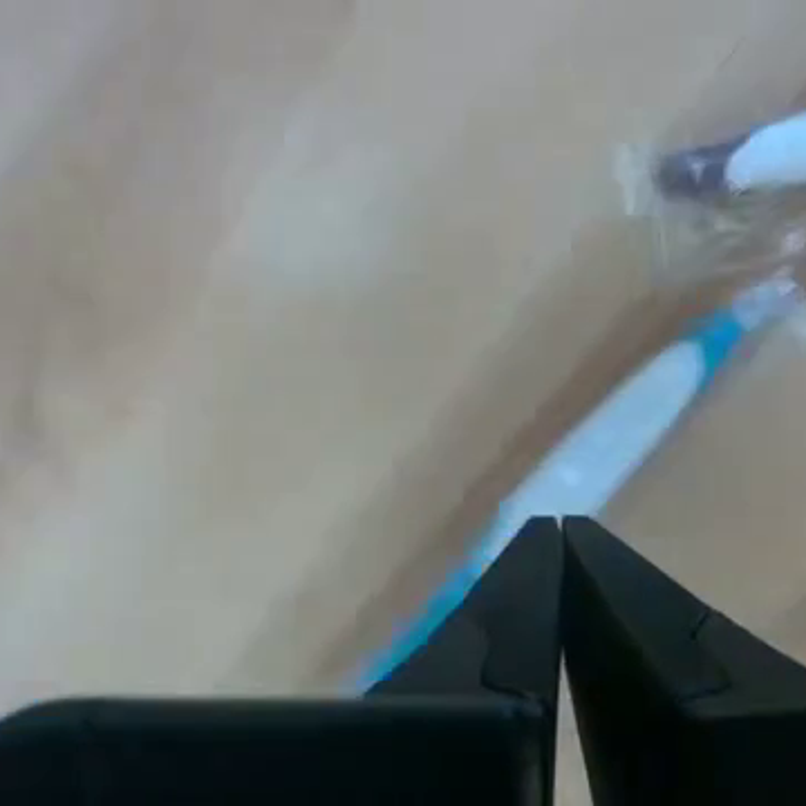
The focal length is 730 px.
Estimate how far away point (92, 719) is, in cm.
3.4
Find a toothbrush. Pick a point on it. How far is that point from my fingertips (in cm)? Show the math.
Where the fingertips would meet: at (571, 536), depth ≈ 11.0 cm
Toothbrush: at (596, 457), depth ≈ 14.8 cm
Forward = object depth - fingertip depth = 14.8 - 11.0 = 3.8 cm
Right of the fingertips ≈ 0.9 cm
Down from the fingertips ≈ -0.9 cm
Distance = √(forward² + right² + down²) = √(3.8² + 0.9² + (-0.9)²) = 4.0 cm
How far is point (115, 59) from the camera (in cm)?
12.5
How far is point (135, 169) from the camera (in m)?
0.129
